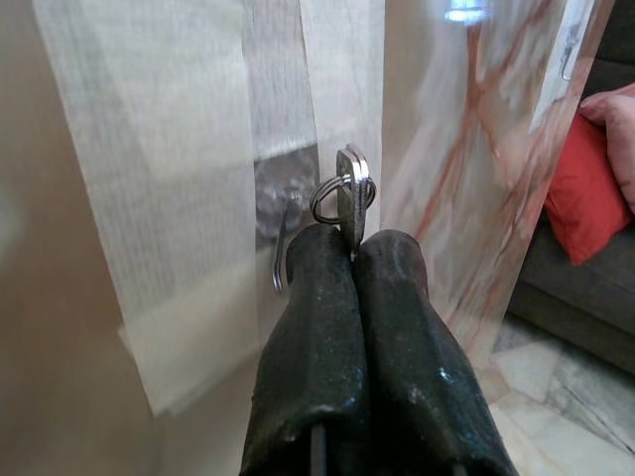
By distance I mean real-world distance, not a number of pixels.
Calculate the distance from point (92, 375) to point (308, 142). Answer in a sentence. The segment joining point (92, 375) and point (308, 142) has a length of 69 millimeters.
Calculate the distance from point (252, 161) to point (217, 386). Answer in a sentence. The segment joining point (252, 161) and point (217, 386) has a length of 61 millimeters.
Calculate the distance from point (120, 418) to point (124, 131). Answer in a sentence. The segment joining point (120, 418) and point (124, 131) has a length of 62 millimeters.
What is the depth separation between point (308, 142) and point (620, 151), the farther of the two? Answer in a sentence. Relative to the camera, point (620, 151) is deeper than point (308, 142) by 815 millimeters.
Distance of point (252, 161) from the lens? Tell me briefly. Judging by eye, point (252, 161) is 89 millimeters from the camera.
